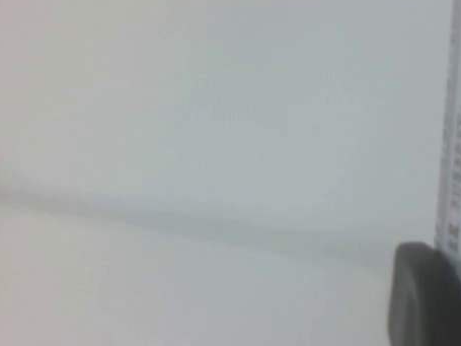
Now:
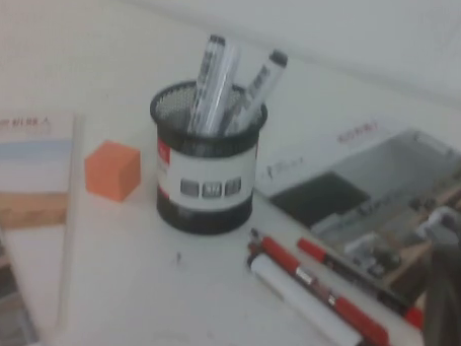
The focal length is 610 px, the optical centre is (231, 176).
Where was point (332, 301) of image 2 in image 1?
out of view
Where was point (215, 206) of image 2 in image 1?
out of view
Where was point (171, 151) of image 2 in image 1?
out of view
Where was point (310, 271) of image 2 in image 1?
out of view
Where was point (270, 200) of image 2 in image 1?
out of view
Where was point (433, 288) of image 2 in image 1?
on the gripper
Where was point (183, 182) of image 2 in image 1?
out of view
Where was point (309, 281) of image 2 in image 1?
out of view
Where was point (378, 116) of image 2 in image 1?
out of view
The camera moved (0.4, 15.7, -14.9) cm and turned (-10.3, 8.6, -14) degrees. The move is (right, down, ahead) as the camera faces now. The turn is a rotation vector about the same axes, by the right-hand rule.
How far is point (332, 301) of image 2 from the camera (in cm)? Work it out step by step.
In image 1: out of view, so can't triangulate
Depth: about 45.1 cm
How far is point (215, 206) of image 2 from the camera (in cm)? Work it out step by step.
In image 1: out of view, so can't triangulate
Depth: about 49.9 cm
